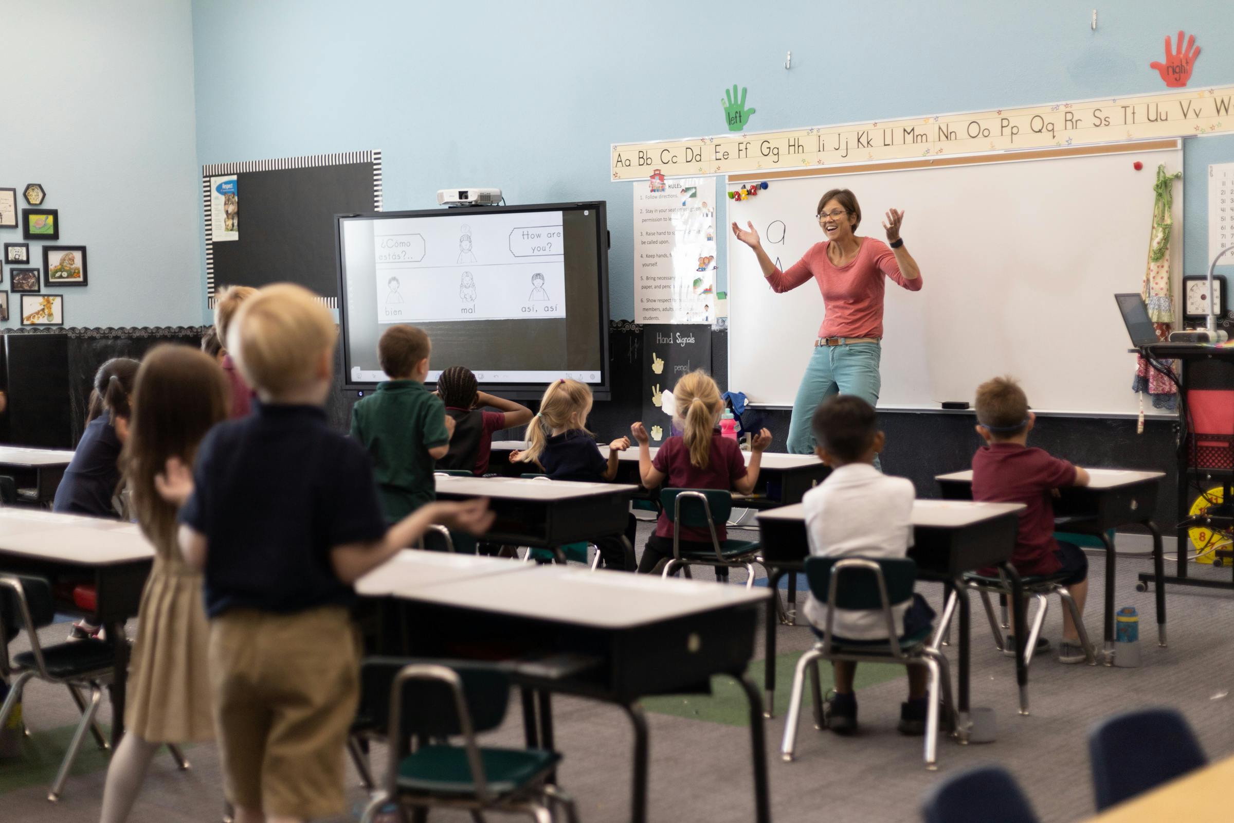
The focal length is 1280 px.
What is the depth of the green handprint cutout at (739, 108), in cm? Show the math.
Edge pixels: (725, 89), (740, 131)
Actual size: about 26.7 cm
Size in the image = sqrt((740 - 725)^2 + (131 - 89)^2) = 45 px
Depth = focal length * actual size / size in the image = 1280 * 26.7 / 45 = 759.5 cm
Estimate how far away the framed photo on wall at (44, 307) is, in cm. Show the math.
Edge pixels: (20, 309), (62, 309)
Actual size: about 31.8 cm
Size in the image = 62 - 20 = 42 px
Depth = focal length * actual size / size in the image = 1280 * 31.8 / 42 = 969.1 cm
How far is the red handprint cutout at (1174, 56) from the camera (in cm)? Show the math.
Edge pixels: (1192, 34), (1166, 86)
Actual size: about 28.6 cm
Size in the image = sqrt((1192 - 1166)^2 + (86 - 34)^2) = 58 px
Depth = focal length * actual size / size in the image = 1280 * 28.6 / 58 = 631.2 cm
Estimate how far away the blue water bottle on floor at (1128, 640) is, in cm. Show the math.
Edge pixels: (1127, 606), (1126, 667)
Actual size: about 21.6 cm
Size in the image = sqrt((1127 - 1126)^2 + (667 - 606)^2) = 61 px
Depth = focal length * actual size / size in the image = 1280 * 21.6 / 61 = 453.2 cm
